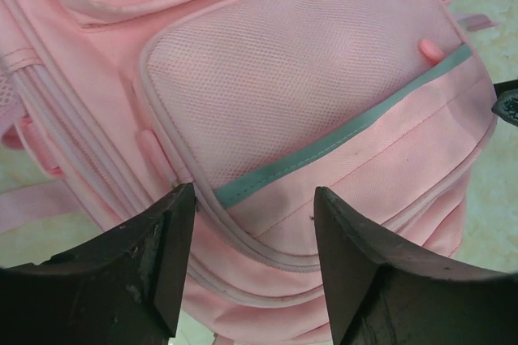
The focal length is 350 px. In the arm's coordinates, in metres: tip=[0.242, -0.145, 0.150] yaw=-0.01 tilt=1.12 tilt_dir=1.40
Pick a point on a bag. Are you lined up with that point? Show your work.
Bag: pixel (261, 77)
Where the gripper would land if lowered vertically: (246, 197)
Offset right in the image ≈ 0.009 m
Offset up in the image ≈ 0.061 m
Image right, in the arm's axes = (cos(yaw), sin(yaw)) = (cos(-0.01), sin(-0.01)) = (1.000, -0.010)
Image up, in the arm's axes = (-sin(yaw), cos(yaw)) = (0.010, 1.000)
Move = offset right * image right + offset up * image up = 0.009 * (1.000, -0.010) + 0.061 * (0.010, 1.000) = (0.010, 0.061) m
Target = tip + move = (0.242, -0.145) + (0.010, 0.061) = (0.252, -0.084) m
Length of the move = sqrt(0.010^2 + 0.061^2) = 0.062 m
Lined up (within 0.02 m)? 0.062 >= 0.02, so no
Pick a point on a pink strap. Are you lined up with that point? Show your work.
Pink strap: pixel (44, 200)
Where the gripper would land if lowered vertically: (246, 197)
Offset right in the image ≈ -0.107 m
Offset up in the image ≈ 0.004 m
Image right, in the arm's axes = (cos(yaw), sin(yaw)) = (cos(-0.01), sin(-0.01)) = (1.000, -0.010)
Image up, in the arm's axes = (-sin(yaw), cos(yaw)) = (0.010, 1.000)
Move = offset right * image right + offset up * image up = -0.107 * (1.000, -0.010) + 0.004 * (0.010, 1.000) = (-0.107, 0.005) m
Target = tip + move = (0.242, -0.145) + (-0.107, 0.005) = (0.135, -0.140) m
Length of the move = sqrt((-0.107)^2 + 0.005^2) = 0.107 m
Lined up (within 0.02 m)? 0.107 >= 0.02, so no
